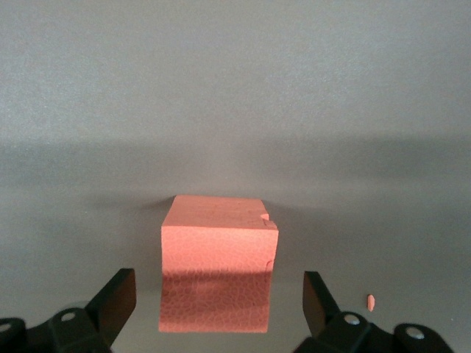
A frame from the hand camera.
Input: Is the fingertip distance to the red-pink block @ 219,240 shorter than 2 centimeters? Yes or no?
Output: no
